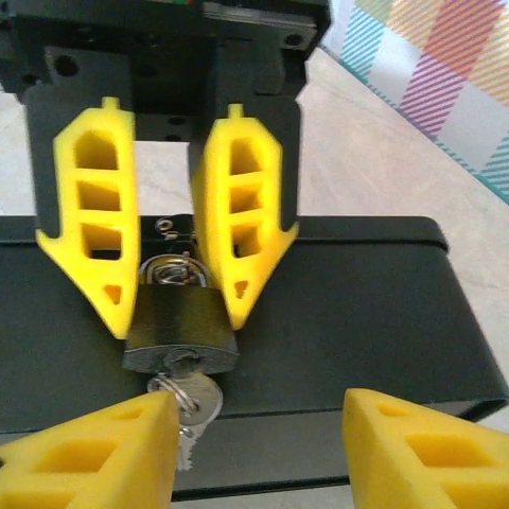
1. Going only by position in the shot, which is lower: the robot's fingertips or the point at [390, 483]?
the point at [390, 483]
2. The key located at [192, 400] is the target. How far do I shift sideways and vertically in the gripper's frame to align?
20mm left; 21mm down
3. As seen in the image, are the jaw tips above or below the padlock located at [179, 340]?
below
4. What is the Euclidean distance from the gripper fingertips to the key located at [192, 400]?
38mm
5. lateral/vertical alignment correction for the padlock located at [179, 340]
22mm left; 1mm up
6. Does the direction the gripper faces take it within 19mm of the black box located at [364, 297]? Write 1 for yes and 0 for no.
0
